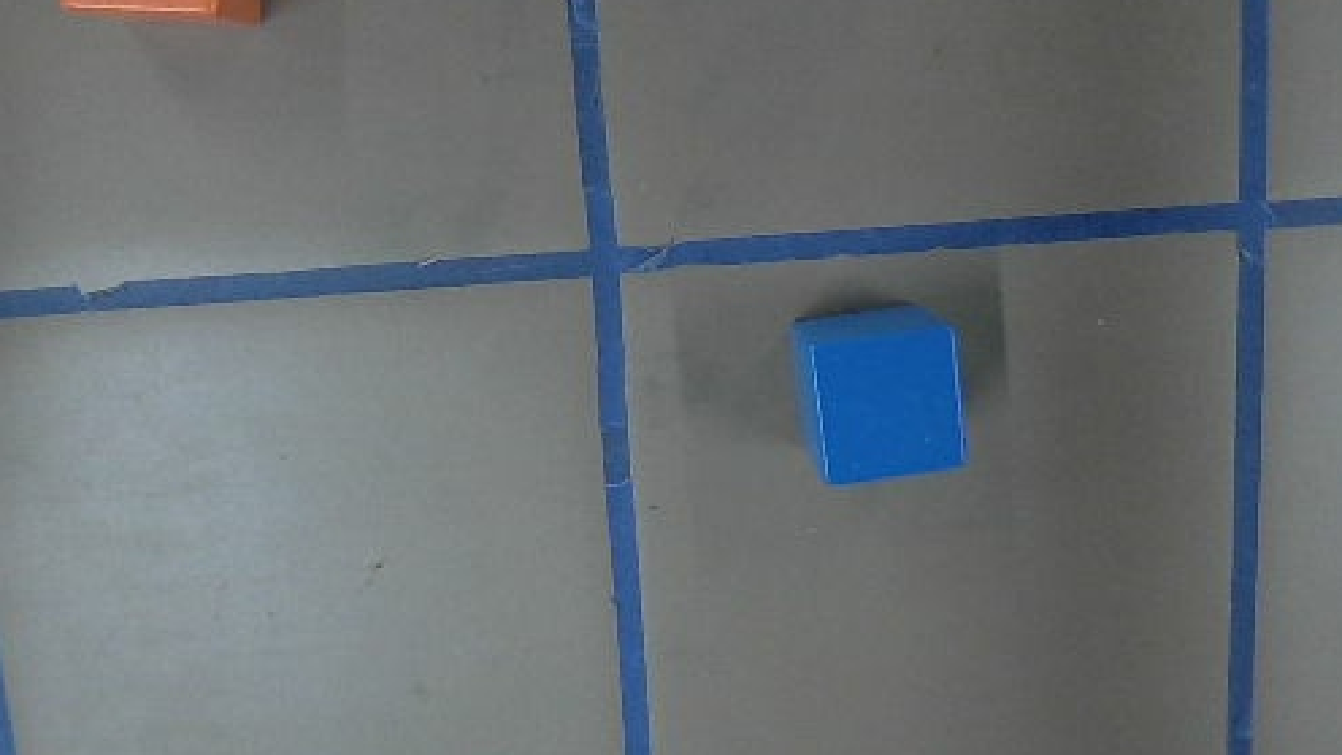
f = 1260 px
the blue block_width (centimetres):
5.2
the blue block observed depth (centimetres):
41.3
